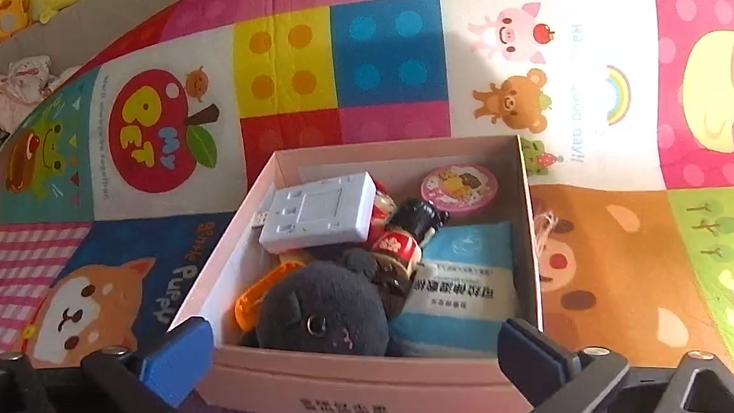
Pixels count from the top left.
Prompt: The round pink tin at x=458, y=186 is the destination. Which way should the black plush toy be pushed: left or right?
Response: right

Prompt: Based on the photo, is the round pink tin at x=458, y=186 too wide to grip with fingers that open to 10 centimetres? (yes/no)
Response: no

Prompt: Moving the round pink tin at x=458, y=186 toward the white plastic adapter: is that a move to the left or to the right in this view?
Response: left

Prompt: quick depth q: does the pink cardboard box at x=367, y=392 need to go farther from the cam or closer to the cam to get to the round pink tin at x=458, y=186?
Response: farther

